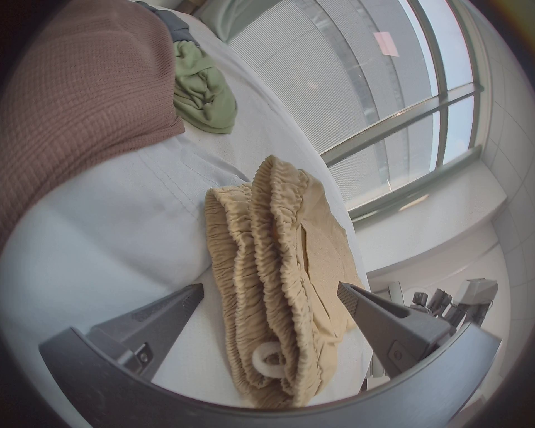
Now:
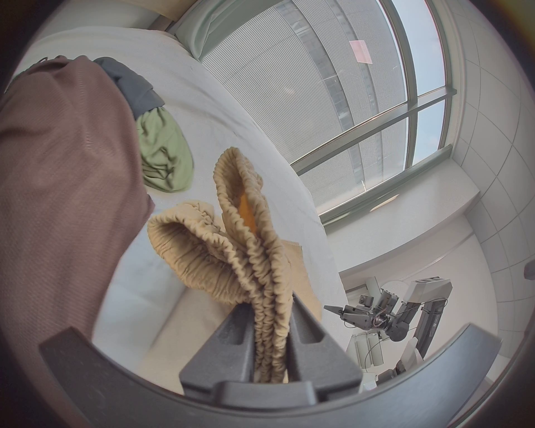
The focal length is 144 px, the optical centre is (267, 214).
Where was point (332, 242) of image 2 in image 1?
[359, 241]
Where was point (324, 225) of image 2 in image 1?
[352, 221]
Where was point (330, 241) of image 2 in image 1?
[358, 239]
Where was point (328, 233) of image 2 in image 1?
[355, 229]
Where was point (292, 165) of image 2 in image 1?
[320, 155]
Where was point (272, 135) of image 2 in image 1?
[301, 123]
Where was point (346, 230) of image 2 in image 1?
[373, 229]
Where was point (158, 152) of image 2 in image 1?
[196, 76]
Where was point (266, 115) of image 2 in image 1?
[296, 101]
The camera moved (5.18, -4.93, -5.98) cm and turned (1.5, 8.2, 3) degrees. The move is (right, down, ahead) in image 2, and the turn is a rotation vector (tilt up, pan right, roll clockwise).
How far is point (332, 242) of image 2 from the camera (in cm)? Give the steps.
Same point in image 1: (359, 241)
Lens distortion: too large to triangulate
Depth ≈ 206.4 cm
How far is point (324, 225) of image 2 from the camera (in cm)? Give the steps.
Same point in image 1: (352, 221)
Lens distortion: too large to triangulate
Depth ≈ 213.2 cm
